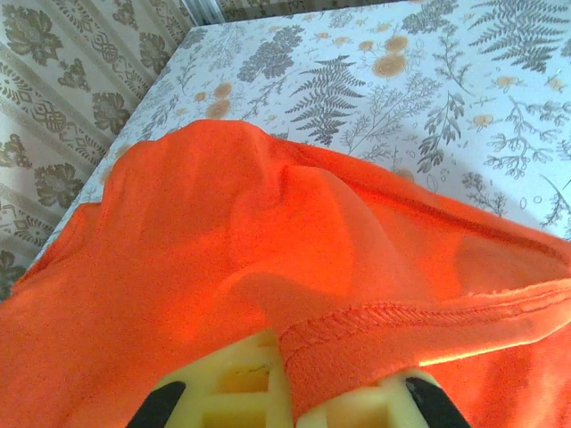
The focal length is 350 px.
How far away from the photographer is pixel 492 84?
0.365m

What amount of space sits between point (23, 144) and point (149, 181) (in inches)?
7.73

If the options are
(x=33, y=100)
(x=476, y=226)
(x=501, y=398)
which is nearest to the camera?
(x=501, y=398)

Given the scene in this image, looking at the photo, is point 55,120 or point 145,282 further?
point 55,120

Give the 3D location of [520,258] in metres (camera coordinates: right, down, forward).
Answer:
(0.170, 0.032, 0.252)

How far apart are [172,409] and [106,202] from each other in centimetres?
41.5

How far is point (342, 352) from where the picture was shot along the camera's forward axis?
73mm

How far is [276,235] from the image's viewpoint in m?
0.318

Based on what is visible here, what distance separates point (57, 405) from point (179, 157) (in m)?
0.264

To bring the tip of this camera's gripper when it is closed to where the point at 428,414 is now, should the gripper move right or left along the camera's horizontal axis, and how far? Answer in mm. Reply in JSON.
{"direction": "right", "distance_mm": 20}

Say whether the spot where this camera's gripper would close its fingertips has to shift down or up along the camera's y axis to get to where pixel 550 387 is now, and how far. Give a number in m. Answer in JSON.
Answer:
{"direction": "down", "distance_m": 0.076}

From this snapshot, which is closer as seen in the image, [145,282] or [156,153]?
[145,282]

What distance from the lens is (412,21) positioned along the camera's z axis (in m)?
0.458

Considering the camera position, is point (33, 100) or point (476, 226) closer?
point (476, 226)

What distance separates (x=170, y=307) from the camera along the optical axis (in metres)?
0.324

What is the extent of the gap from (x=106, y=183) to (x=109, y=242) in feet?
0.286

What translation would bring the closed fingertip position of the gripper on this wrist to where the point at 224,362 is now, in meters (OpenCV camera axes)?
(-0.015, -0.004, -0.022)

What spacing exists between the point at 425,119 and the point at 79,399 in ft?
1.416

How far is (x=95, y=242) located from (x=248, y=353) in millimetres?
390

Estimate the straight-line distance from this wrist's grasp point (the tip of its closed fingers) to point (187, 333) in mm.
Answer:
240

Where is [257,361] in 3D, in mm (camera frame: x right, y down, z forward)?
(-6, 30, 72)

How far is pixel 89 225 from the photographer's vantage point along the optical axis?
422 millimetres

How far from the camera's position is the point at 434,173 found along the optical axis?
33.4cm

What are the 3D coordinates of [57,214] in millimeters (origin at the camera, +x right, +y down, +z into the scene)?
(-332, 0, 494)

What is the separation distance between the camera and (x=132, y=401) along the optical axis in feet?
0.947

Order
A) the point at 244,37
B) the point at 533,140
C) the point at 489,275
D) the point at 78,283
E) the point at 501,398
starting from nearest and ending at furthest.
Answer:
the point at 501,398, the point at 489,275, the point at 533,140, the point at 78,283, the point at 244,37

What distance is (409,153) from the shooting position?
355 mm
